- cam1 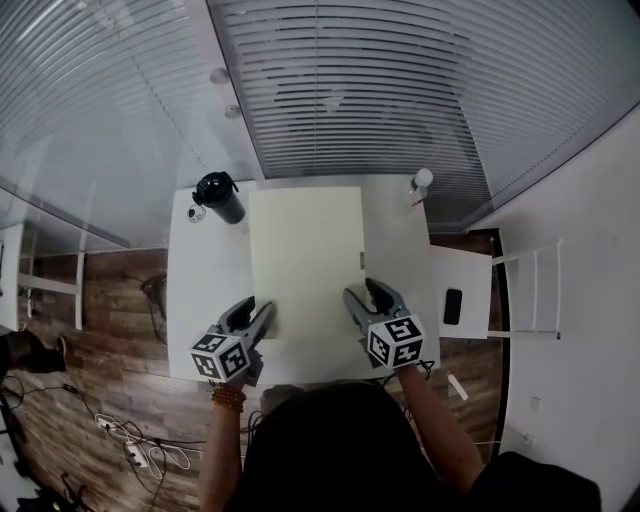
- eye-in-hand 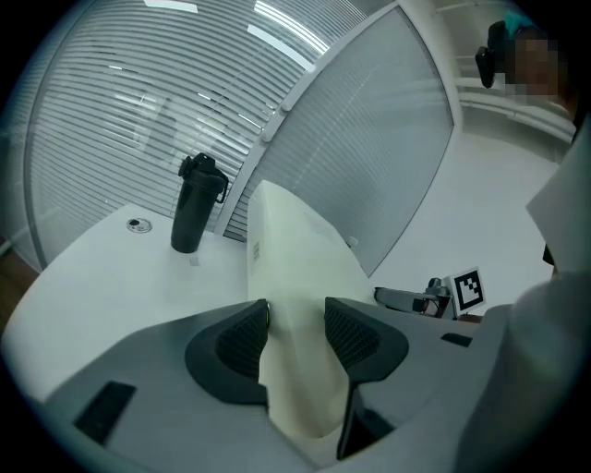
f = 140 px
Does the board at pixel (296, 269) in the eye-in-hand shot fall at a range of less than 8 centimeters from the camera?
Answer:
no
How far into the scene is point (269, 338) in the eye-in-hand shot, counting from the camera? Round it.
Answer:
Approximately 9 centimeters.
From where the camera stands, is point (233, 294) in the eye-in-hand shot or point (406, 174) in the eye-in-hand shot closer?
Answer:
Point (233, 294) in the eye-in-hand shot, I think.
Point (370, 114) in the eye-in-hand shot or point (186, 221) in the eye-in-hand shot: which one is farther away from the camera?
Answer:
point (370, 114) in the eye-in-hand shot
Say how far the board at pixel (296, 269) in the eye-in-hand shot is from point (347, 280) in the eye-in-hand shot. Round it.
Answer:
Straight line: 7 centimeters.
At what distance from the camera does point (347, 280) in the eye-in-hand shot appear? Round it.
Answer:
It's roughly 15 centimeters from the lens.
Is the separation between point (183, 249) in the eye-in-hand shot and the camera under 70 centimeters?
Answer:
yes
